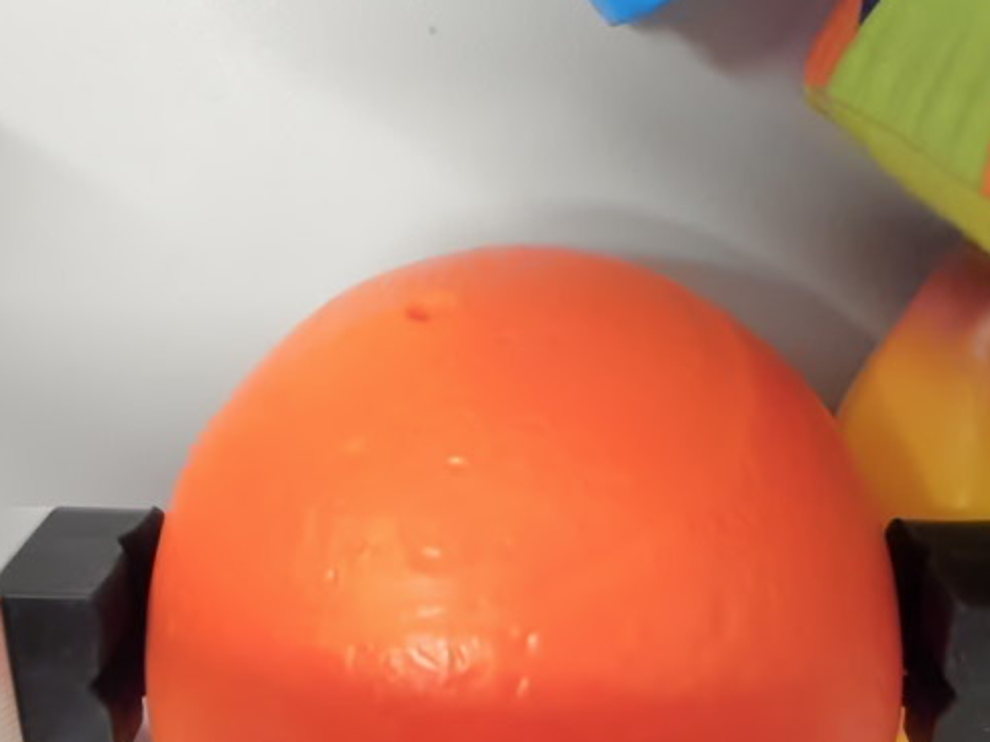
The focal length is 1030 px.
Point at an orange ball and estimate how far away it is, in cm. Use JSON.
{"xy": [520, 503], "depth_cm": 7.9}
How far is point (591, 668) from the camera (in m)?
0.07
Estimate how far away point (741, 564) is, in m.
0.08
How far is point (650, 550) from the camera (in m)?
0.08
